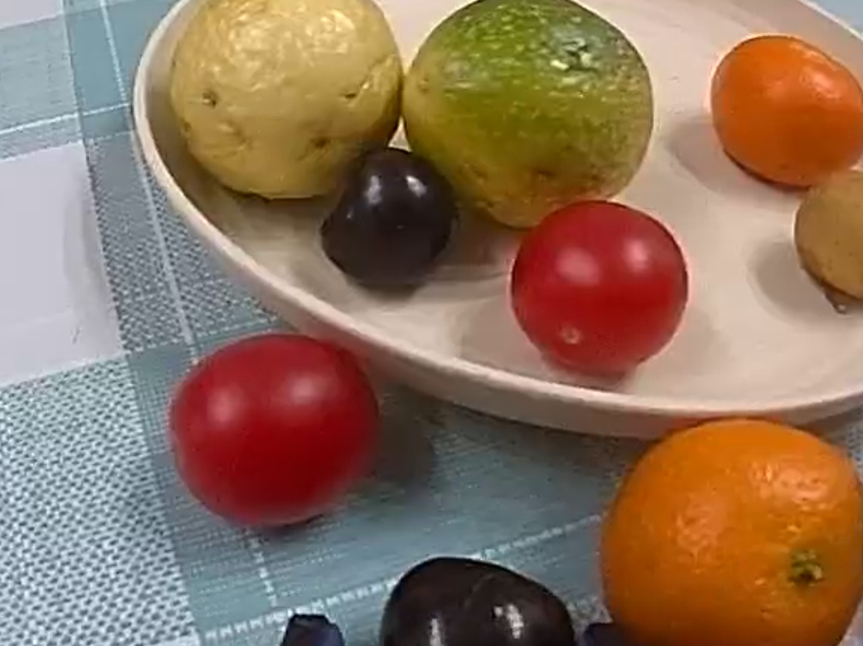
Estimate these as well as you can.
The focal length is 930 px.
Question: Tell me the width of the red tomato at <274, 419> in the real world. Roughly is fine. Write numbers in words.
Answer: Three centimetres

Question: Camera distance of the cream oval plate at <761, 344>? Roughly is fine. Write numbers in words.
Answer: Eighteen centimetres

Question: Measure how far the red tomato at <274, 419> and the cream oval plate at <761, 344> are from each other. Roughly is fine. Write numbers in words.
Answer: Ten centimetres

